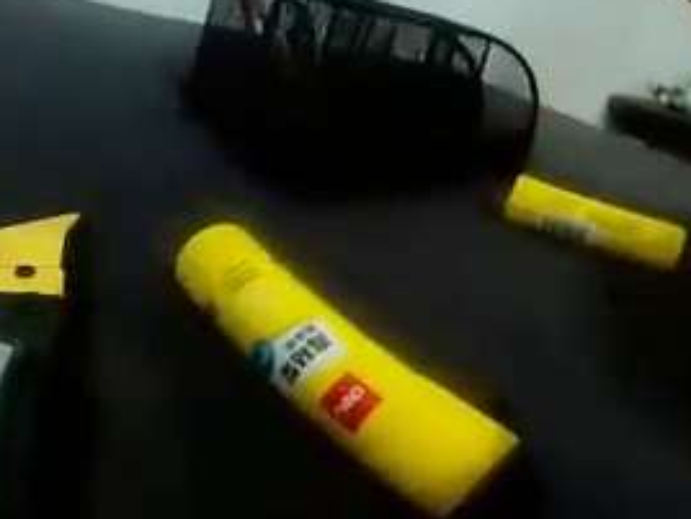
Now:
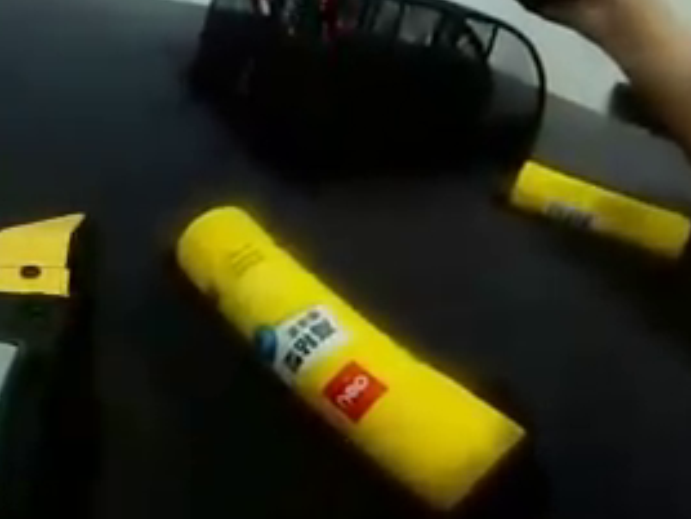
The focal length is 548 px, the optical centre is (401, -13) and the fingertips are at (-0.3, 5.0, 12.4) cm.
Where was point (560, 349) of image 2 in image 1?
[553, 360]
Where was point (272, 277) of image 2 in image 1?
[268, 292]
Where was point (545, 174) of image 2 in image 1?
[539, 187]
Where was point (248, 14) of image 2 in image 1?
[242, 33]
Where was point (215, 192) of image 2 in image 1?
[212, 205]
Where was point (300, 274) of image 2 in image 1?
[296, 289]
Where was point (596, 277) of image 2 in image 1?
[592, 287]
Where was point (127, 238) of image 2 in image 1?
[124, 240]
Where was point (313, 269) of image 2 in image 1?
[309, 284]
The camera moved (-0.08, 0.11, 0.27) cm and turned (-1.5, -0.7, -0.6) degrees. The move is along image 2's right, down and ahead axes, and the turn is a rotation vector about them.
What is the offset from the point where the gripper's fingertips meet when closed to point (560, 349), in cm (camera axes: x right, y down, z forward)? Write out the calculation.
Match in image 1: (553, 360)
Lens distortion: too large to triangulate
Depth by eye ≈ 16.3 cm
Right of the camera ≈ 5.9 cm
Down from the camera ≈ 13.3 cm
Offset = (right, down, depth) - fingertips = (5.9, 13.3, 16.3) - (-0.3, 5.0, 12.4) = (6.2, 8.3, 3.9) cm
If I closed now, would that point be between the fingertips? no
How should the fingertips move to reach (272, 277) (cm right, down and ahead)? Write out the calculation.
Match in image 1: (268, 292)
Lens distortion: too large to triangulate
Depth by eye ≈ 13.0 cm
Right of the camera ≈ -3.5 cm
Down from the camera ≈ 7.8 cm
Offset = (right, down, depth) - fingertips = (-3.5, 7.8, 13.0) - (-0.3, 5.0, 12.4) = (-3.2, 2.8, 0.6) cm
If I closed now, would that point be between the fingertips? no
